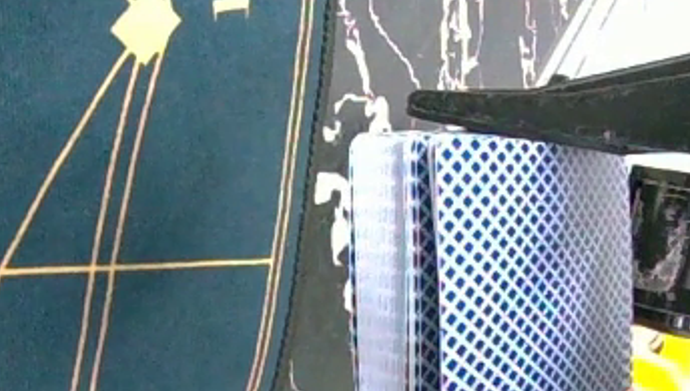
What distance separates the surface at (570, 45) from the camera (cm)? Answer: 57 centimetres
Tell me the distance between the camera and the surface at (408, 33). Report lengths in cm. Answer: 37 centimetres
Which one's further back, the surface at (350, 5) or the surface at (161, 207)? Answer: The surface at (350, 5)
Are the camera and the surface at (179, 79) separated by more than 40 centimetres? True or false? Answer: False
Tell which is farther away: the surface at (592, 319) or the surface at (83, 73). Answer: The surface at (83, 73)
